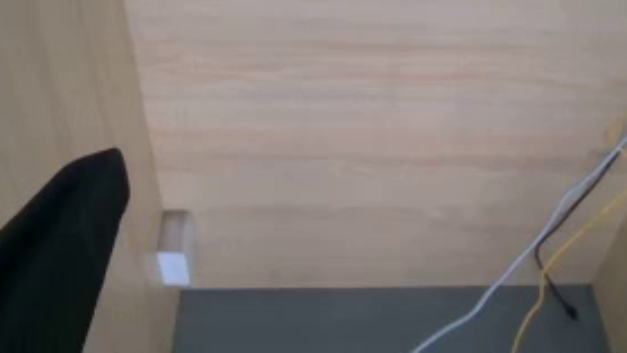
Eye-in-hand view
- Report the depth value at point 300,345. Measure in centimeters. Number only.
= 121.8
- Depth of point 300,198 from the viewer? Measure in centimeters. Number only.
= 114.5
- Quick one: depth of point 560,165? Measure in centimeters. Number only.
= 110.4
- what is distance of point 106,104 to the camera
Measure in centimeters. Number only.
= 81.9
